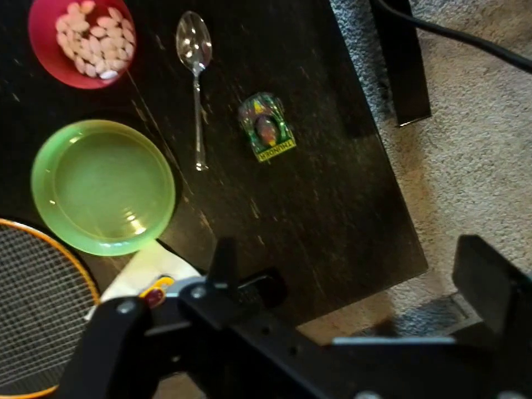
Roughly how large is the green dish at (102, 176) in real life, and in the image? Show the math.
Actual size ≈ 18.7 cm
Edges: (64, 127), (141, 246)
Size in the image = √((141 − 64)² + (246 − 127)²) = 142 px
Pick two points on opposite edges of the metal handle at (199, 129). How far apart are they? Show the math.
Actual size ≈ 12.3 cm
Edges: (198, 76), (201, 170)
Size in the image = √((201 − 198)² + (170 − 76)²) = 94 px
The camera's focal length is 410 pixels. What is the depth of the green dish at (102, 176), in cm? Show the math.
Depth = focal length × actual size / size in the image = 410 × 18.7 / 142 = 54.0 cm
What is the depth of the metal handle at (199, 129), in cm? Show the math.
Depth = focal length × actual size / size in the image = 410 × 12.3 / 94 = 53.6 cm
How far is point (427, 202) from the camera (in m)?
0.97
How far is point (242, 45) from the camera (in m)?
0.52
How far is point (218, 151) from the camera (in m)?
0.55
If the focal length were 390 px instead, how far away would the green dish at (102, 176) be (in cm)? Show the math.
Depth = focal length × actual size / size in the image = 390 × 18.7 / 142 = 51.4 cm
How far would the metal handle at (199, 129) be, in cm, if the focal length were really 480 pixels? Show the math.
Depth = focal length × actual size / size in the image = 480 × 12.3 / 94 = 62.8 cm
